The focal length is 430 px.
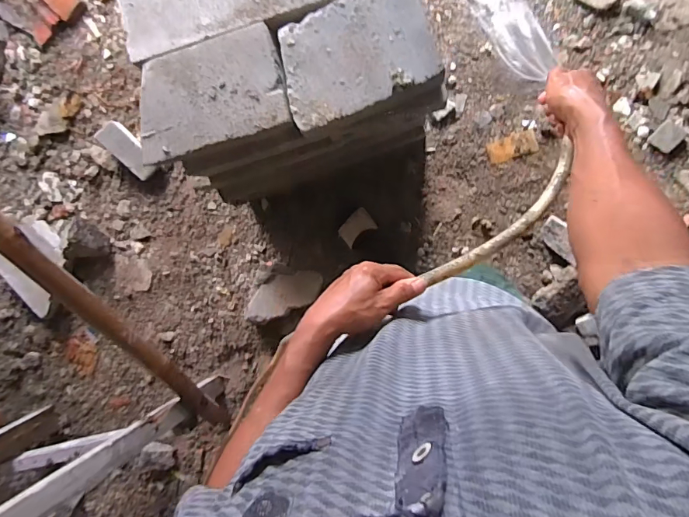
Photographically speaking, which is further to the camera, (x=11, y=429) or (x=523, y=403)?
(x=11, y=429)

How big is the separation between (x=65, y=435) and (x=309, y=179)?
1.276m

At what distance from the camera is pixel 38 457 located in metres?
1.390

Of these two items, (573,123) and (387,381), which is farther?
(573,123)

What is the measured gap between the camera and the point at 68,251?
140.1 centimetres

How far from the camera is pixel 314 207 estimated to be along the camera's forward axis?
1299mm

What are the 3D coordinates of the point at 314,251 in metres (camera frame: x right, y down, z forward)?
(-0.092, -0.026, 1.334)

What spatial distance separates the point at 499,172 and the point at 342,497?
1.145 m

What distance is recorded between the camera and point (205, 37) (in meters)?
0.842

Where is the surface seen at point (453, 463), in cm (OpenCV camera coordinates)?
(5.7, 10.6, 23.4)

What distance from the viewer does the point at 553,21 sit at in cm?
116.1

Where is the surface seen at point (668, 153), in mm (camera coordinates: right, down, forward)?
(876, -286, 1131)

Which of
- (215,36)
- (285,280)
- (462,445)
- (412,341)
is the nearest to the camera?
(462,445)

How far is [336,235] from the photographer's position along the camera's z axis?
52.09 inches

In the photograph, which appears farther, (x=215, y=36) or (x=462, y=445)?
(x=215, y=36)

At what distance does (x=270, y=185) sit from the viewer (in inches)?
49.08

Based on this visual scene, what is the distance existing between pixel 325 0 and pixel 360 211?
0.623 m

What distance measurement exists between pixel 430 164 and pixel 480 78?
280mm

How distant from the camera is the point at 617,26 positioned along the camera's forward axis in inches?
44.19

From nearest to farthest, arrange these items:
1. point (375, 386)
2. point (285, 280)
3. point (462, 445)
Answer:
point (462, 445), point (375, 386), point (285, 280)

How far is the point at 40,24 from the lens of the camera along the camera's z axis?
1460 mm

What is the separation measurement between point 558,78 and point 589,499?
458 millimetres

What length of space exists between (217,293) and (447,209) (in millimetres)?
781
